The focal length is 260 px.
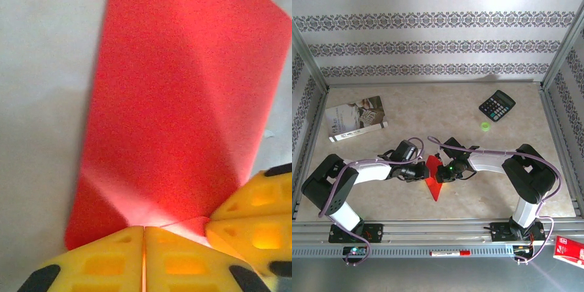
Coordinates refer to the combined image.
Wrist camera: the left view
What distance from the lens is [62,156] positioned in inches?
2.74

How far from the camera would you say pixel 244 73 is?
0.370ft

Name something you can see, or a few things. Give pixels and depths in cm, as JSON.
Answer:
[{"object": "red paper", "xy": [186, 116], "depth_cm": 9.6}, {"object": "pale tabletop", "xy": [3, 116], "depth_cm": 5.8}]

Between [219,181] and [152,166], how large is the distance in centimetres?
4.6

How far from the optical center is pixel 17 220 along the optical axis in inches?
2.61

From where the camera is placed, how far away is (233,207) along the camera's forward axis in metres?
0.121

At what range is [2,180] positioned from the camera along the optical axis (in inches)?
2.42

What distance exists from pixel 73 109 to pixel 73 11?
0.024 meters

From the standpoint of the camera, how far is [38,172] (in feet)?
0.218

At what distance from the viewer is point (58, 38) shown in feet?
0.200

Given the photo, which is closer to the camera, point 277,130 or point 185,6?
point 185,6

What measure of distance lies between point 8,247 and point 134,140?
1.81 inches

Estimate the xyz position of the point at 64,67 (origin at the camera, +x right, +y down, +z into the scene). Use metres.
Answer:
(-0.020, -0.020, 0.064)

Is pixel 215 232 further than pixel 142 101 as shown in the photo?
Yes

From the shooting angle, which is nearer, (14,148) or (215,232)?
(14,148)

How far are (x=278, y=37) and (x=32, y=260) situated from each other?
137 mm

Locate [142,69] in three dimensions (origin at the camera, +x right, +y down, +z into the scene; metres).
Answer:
(-0.001, -0.023, 0.079)

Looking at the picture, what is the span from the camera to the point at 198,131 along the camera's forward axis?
0.102 meters
